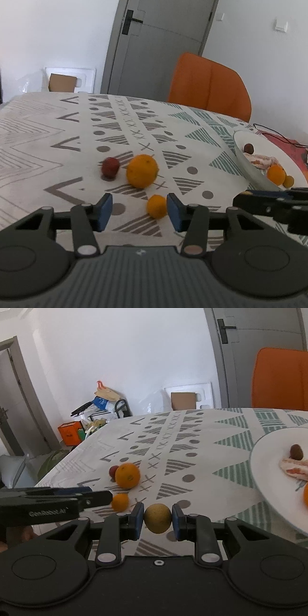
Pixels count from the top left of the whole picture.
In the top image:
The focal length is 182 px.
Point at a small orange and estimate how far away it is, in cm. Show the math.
Position in the image: (157, 206)
Opposite edges: (155, 194), (157, 219)
Size in the image = √((157 - 155)² + (219 - 194)²) = 25 px
True size ≈ 2.6 cm
Distance = focal length × true size / size in the image = 182 × 2.6 / 25 = 18.9 cm
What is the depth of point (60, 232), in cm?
14.2
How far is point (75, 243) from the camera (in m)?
0.06
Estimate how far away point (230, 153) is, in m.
0.33
